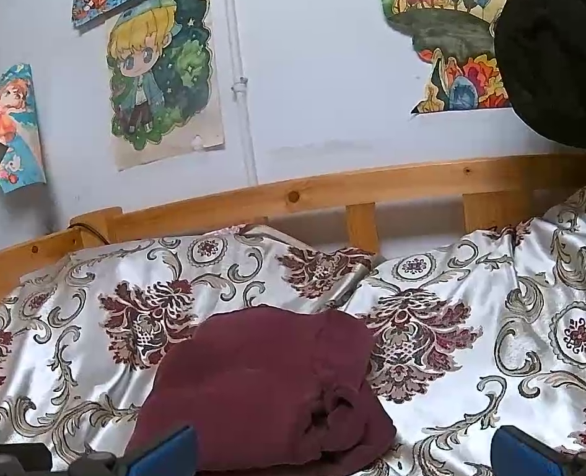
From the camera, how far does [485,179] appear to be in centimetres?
66.9

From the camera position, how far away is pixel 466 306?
48.0 centimetres

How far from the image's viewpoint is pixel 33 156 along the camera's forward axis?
2.929 ft

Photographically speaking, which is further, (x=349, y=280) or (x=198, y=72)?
(x=198, y=72)

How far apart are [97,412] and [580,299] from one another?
0.523m

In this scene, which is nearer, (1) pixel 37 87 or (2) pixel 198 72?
(2) pixel 198 72

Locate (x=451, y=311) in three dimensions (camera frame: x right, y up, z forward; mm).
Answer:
(174, -78, 480)

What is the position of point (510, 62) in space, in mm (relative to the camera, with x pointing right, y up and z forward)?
(245, 218, 471)

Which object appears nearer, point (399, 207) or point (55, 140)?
point (399, 207)

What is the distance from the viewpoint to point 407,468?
294 millimetres

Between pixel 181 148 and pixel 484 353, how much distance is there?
684 mm

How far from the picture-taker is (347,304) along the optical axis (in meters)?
0.575

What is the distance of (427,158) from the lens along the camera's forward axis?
756mm

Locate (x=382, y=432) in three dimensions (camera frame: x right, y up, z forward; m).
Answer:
(0.065, -0.144, 0.314)

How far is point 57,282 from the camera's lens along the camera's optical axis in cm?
63.7

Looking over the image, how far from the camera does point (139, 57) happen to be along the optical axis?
2.889 ft

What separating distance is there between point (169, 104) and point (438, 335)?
0.688 meters

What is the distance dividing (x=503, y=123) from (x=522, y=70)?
0.886ft

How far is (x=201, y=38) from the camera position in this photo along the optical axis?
0.838 m

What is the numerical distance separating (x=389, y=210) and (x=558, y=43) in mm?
403

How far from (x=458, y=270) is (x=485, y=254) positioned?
4.4 centimetres

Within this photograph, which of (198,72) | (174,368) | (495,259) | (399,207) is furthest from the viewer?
(198,72)

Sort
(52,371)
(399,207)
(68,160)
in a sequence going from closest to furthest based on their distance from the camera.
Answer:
(52,371), (399,207), (68,160)
